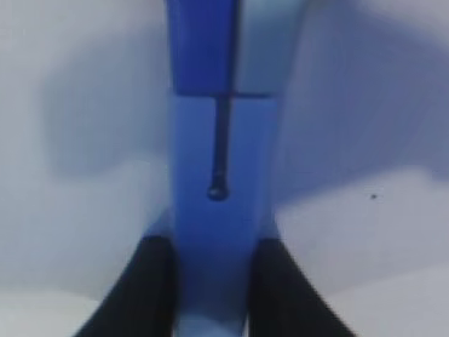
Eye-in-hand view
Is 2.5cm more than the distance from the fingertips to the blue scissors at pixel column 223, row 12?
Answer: no
